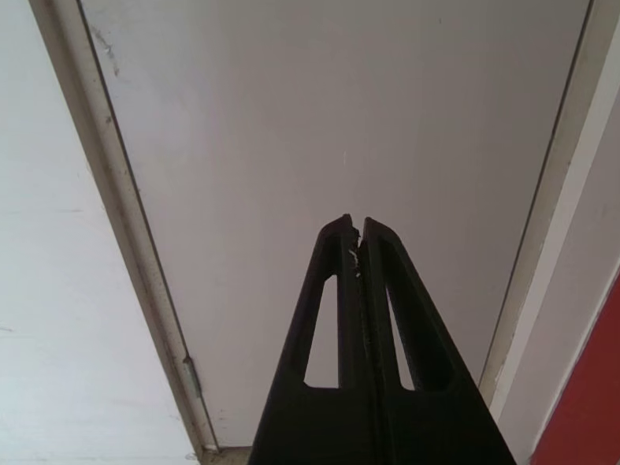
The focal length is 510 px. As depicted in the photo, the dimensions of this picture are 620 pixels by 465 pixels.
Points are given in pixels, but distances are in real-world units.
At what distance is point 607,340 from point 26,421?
3.222 ft

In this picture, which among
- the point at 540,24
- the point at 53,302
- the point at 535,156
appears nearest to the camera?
the point at 540,24

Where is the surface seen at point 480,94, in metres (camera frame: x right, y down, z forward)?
(0.188, -0.152, 0.572)

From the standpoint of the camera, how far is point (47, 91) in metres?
0.537

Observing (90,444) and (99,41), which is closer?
(99,41)

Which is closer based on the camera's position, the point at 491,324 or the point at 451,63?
the point at 451,63

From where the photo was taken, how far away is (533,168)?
631mm

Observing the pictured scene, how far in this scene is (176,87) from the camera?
0.562m

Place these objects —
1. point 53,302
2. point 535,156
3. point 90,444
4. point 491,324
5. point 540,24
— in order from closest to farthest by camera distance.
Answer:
point 540,24 < point 535,156 < point 53,302 < point 491,324 < point 90,444

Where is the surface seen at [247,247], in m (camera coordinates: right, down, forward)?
(-0.085, 0.021, 0.703)

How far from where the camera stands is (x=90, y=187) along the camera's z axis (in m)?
0.608

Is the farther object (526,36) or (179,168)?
(179,168)

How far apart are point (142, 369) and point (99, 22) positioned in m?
0.533

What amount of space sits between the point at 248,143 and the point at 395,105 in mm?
173

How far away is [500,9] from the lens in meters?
0.518

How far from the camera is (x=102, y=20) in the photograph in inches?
20.48

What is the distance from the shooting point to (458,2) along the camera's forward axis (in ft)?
1.688

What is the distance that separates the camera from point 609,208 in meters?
0.623

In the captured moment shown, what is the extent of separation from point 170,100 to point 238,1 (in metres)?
0.131

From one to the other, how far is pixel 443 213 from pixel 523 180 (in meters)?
0.105

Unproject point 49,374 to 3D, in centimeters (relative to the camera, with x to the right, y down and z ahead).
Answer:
(-43.2, 23.6, 83.7)

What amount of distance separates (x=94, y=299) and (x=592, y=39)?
0.694 metres

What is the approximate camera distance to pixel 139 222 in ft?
2.216
